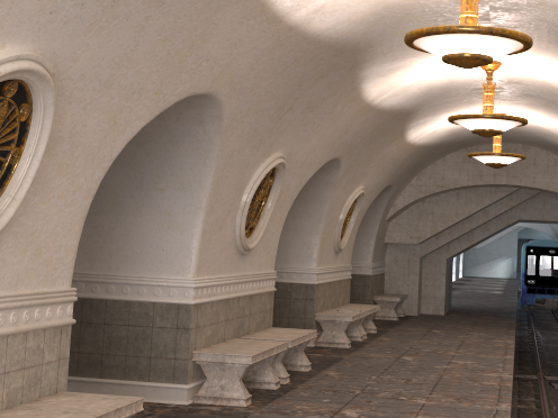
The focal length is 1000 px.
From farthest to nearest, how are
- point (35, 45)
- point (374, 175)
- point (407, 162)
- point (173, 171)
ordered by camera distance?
point (407, 162) > point (374, 175) > point (173, 171) > point (35, 45)

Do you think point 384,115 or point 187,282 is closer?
point 187,282

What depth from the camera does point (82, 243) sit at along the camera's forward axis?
1032 cm

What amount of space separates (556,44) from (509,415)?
398 centimetres

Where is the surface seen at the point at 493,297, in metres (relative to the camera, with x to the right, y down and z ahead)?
(7.45, 3.08, 34.38)

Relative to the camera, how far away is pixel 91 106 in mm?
6813

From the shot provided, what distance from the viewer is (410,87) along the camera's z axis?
13183 mm

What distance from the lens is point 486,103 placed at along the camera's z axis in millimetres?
12292

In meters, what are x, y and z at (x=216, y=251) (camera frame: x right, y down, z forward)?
(-0.65, 0.44, 10.64)

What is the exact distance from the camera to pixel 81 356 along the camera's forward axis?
404 inches

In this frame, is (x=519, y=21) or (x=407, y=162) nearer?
(x=519, y=21)

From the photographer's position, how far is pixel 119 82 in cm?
696

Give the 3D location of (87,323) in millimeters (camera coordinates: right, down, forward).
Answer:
(-1896, 1129, 10265)

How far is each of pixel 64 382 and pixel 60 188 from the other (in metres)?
1.45

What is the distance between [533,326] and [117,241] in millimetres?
24630

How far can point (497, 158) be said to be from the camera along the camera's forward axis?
16.7 metres

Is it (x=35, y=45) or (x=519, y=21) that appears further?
(x=519, y=21)

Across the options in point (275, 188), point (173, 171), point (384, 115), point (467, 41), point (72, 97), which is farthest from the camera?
point (384, 115)

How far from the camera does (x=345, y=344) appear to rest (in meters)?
15.8

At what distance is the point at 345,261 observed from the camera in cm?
1845

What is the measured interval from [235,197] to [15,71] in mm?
5368

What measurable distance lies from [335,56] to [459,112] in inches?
270

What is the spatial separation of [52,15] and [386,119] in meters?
9.31
